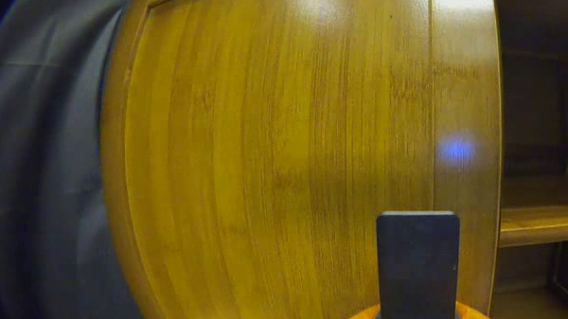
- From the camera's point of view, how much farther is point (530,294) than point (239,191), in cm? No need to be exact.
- 19 cm
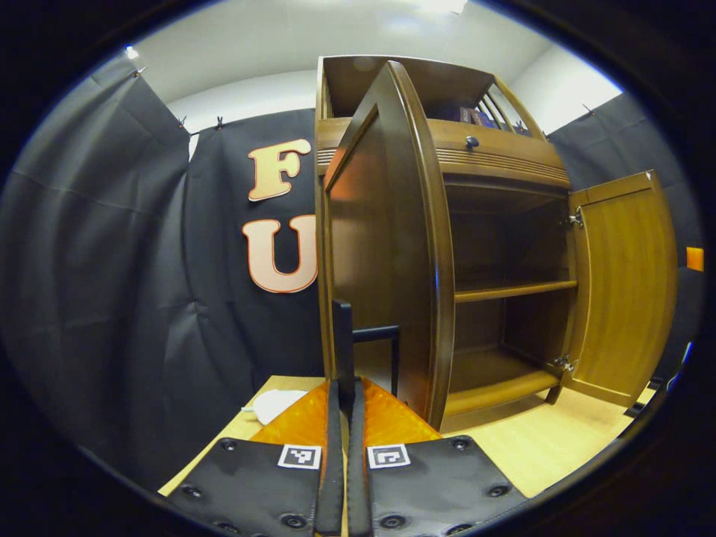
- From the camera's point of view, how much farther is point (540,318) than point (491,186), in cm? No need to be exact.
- 15 cm
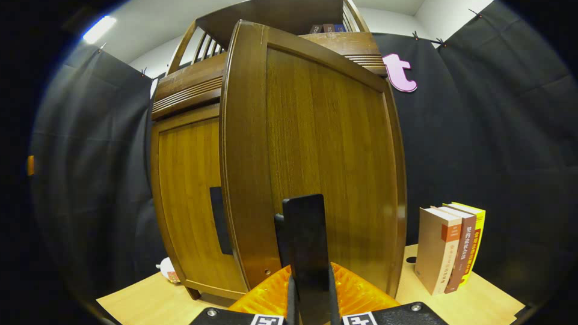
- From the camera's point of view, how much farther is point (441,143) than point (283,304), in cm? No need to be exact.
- 66 cm
